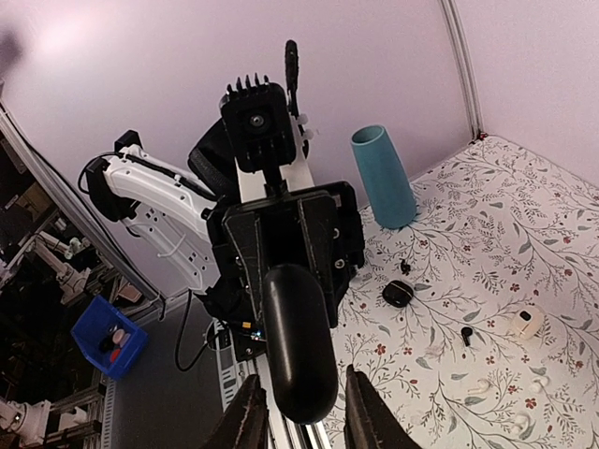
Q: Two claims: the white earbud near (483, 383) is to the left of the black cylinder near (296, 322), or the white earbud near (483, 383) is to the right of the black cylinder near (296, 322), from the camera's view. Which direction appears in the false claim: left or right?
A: Left
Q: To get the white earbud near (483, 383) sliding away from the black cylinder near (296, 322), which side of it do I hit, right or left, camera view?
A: Left
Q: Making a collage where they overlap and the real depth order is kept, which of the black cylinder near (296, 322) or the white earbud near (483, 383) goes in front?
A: The black cylinder
